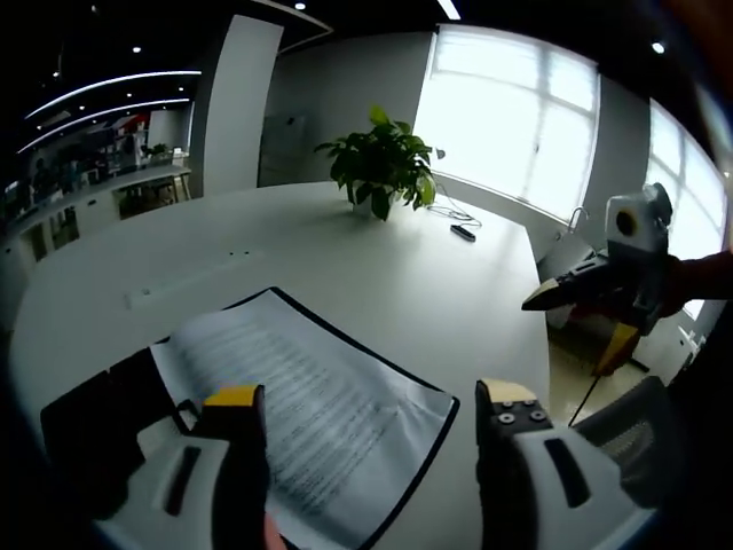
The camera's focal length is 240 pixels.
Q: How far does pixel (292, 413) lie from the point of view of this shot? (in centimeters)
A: Roughly 18.9 cm
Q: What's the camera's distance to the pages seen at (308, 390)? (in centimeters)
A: Roughly 21.7 cm
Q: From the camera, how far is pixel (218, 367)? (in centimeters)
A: Roughly 20.7 cm
